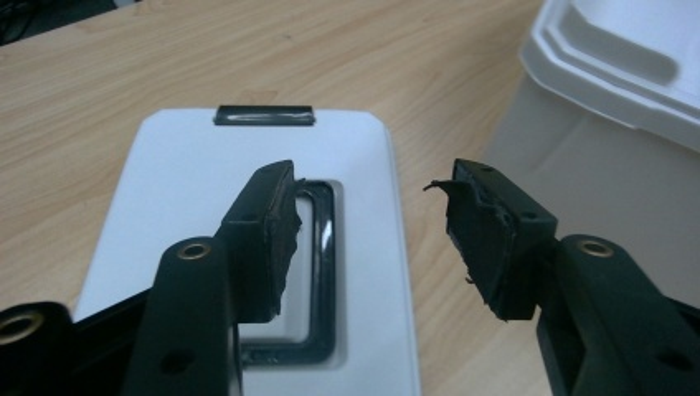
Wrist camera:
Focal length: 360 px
By my estimate, the handle at pixel x=324, y=248 is 0.21 meters from the camera.
The depth of the black latch at pixel x=263, y=116 is 0.25 meters.
The additional distance from the camera to the spot at x=253, y=88, beyond the lid at pixel x=189, y=174, is 0.08 meters.
The z-distance from the camera to the spot at x=372, y=261 is 0.21 meters.
